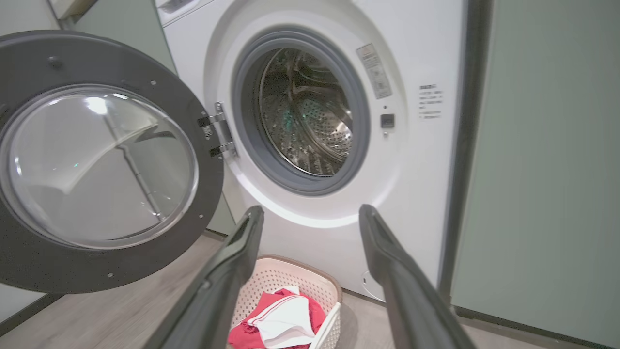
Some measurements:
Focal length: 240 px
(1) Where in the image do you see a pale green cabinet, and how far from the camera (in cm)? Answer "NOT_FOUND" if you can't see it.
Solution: x=547, y=169, 32.2 cm
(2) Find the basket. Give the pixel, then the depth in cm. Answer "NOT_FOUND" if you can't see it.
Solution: x=310, y=280, 62.0 cm
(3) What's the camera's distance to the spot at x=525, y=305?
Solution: 43.8 cm
